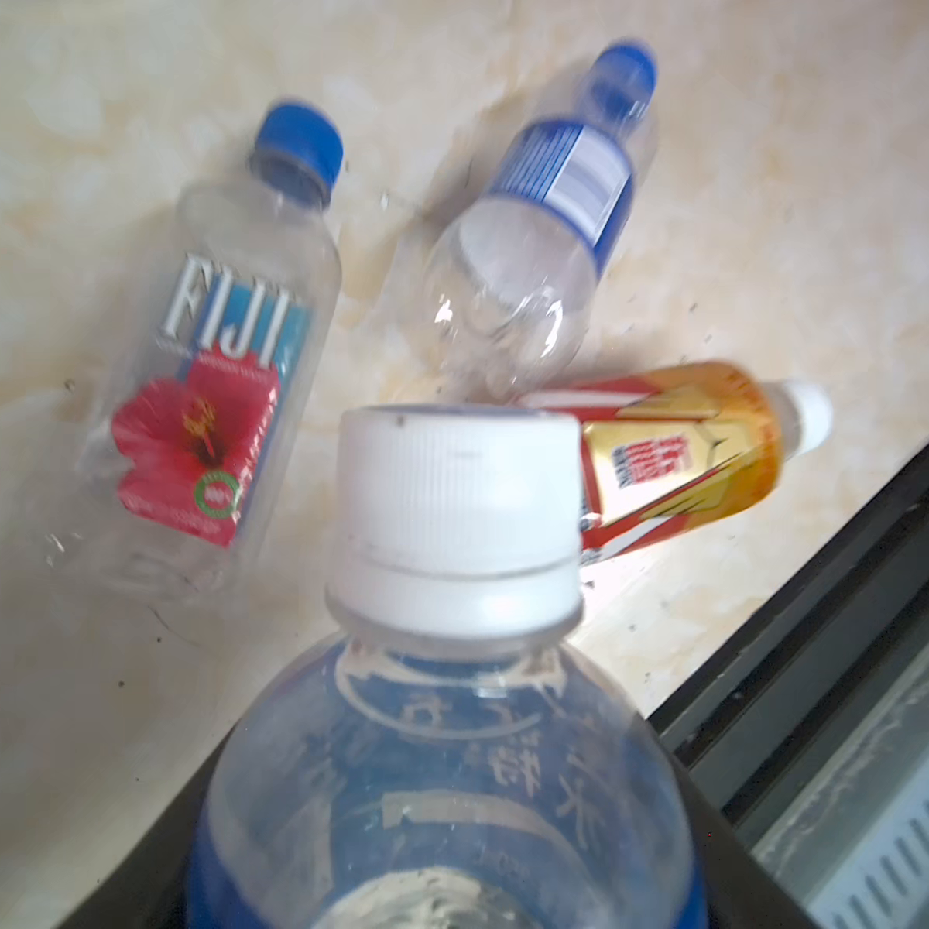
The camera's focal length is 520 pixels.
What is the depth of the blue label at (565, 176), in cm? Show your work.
Actual size ≈ 4.9 cm
Edge pixels: (516, 139), (626, 221)
Apparent size = √((626 - 516)² + (221 - 139)²) = 137 px
Depth = focal length × actual size / apparent size = 520 × 4.9 / 137 = 18.6 cm
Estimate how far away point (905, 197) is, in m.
0.292
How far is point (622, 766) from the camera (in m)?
0.062
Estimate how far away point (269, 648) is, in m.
0.193
